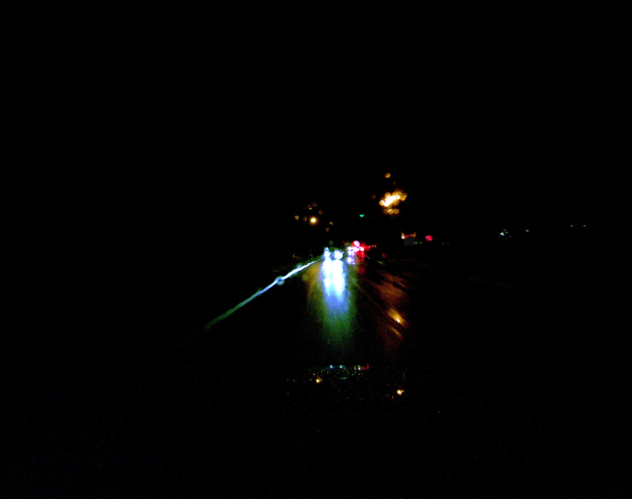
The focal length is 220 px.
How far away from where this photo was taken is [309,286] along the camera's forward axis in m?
10.2

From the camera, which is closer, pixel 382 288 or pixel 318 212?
pixel 382 288

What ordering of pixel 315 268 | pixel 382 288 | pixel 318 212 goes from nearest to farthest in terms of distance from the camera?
1. pixel 382 288
2. pixel 315 268
3. pixel 318 212

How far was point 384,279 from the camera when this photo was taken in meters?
15.1

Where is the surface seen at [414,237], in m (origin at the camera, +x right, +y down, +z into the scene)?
(29.29, -4.45, 67.05)

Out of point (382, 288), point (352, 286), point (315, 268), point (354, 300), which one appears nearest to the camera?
point (354, 300)

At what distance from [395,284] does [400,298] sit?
3.89m

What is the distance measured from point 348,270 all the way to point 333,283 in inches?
360

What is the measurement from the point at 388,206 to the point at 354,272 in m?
7.52

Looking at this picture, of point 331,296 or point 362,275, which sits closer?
point 331,296

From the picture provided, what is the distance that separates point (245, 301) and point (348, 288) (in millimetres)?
6257

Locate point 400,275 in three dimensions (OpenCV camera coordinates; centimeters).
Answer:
(609, 176, 1632)

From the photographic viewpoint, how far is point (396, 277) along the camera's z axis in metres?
16.1

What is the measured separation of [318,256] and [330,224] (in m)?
17.1

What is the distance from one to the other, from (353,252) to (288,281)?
6647 centimetres

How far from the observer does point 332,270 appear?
2416 centimetres

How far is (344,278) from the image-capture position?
16.4 m

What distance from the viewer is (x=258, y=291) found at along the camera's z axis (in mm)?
8646

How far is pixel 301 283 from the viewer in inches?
451

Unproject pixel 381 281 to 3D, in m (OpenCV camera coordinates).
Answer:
(4.12, 1.88, 14.26)

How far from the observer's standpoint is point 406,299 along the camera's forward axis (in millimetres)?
8707

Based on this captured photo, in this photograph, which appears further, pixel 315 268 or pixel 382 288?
pixel 315 268

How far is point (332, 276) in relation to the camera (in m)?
18.4
